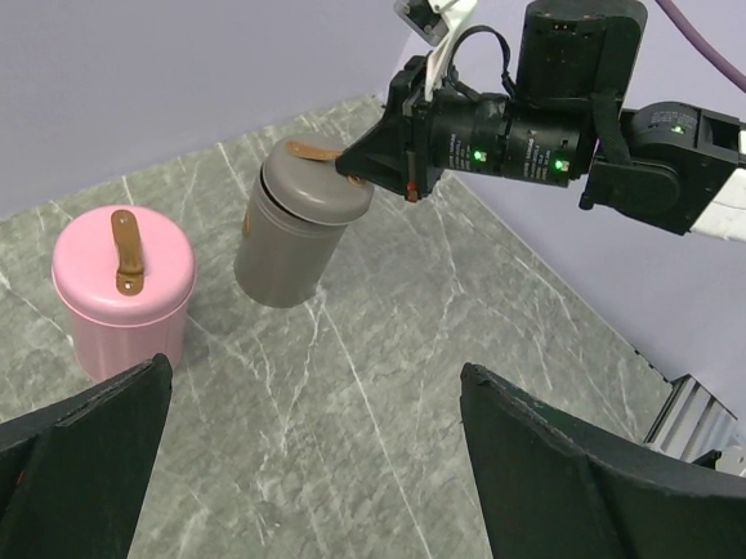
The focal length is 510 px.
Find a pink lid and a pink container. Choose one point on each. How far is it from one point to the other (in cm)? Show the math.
Pink lid: at (85, 256), depth ≈ 38.6 cm
Pink container: at (123, 258), depth ≈ 38.6 cm
Offset in the image plane ≈ 2.9 cm
Depth offset = 38.6 - 38.6 = 0.0 cm
Distance = sqrt(offset in the image plane^2 + depth offset^2) = sqrt(2.9^2 + 0.0^2) = 2.9 cm
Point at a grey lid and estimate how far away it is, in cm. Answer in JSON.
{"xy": [308, 187], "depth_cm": 46.0}
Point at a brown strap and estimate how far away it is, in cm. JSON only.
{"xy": [123, 219], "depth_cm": 41.0}
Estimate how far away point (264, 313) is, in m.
0.602
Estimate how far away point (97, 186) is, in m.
0.620
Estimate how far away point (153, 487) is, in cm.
46.8
